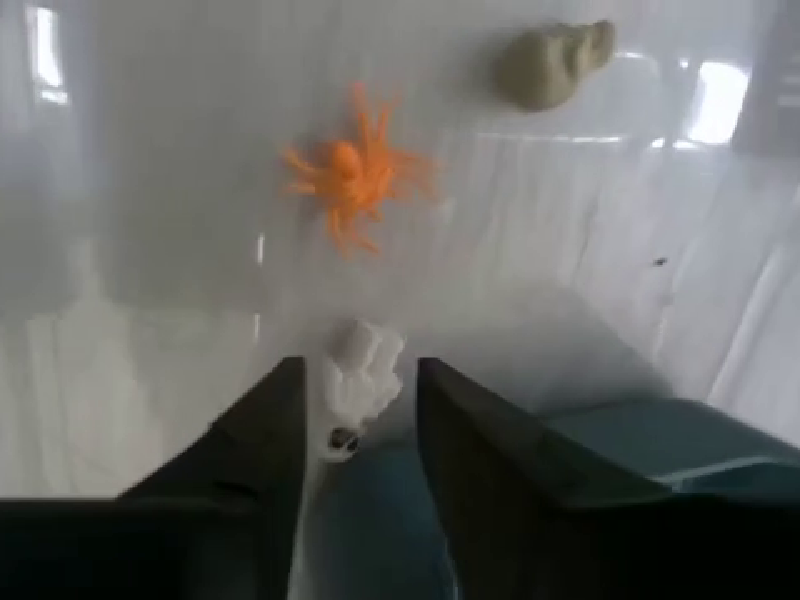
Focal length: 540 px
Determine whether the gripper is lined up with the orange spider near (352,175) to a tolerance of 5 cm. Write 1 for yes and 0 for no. 1
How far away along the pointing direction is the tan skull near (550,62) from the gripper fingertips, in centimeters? ~2.3 cm.
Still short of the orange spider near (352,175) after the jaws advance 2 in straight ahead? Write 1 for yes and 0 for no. 0
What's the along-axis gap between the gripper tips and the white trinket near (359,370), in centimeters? ~2.4 cm.
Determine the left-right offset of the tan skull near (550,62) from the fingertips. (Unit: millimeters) Right: 36 mm.
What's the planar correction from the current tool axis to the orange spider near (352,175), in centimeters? Left: 0.4 cm; up: 3.9 cm.
